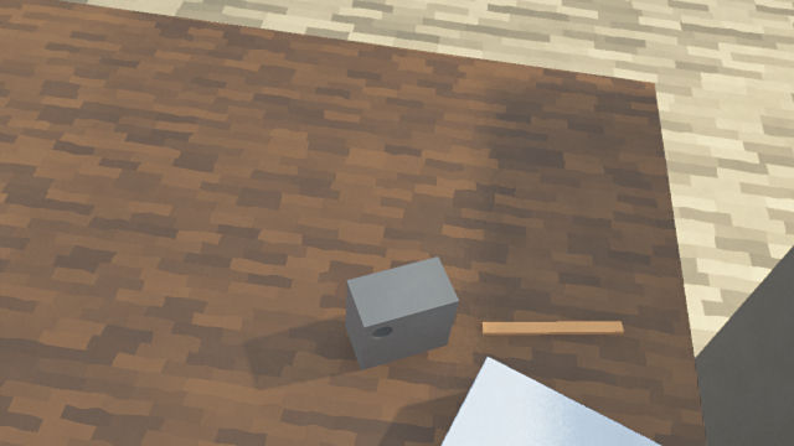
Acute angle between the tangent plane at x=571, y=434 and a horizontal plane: 0°
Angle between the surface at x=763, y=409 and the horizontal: 90°
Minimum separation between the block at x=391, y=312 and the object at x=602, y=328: 3.0 cm
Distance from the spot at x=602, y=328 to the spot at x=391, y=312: 18.4 cm
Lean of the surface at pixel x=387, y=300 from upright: 90°
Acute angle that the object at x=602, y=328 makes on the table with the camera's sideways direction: 3°
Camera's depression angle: 52°
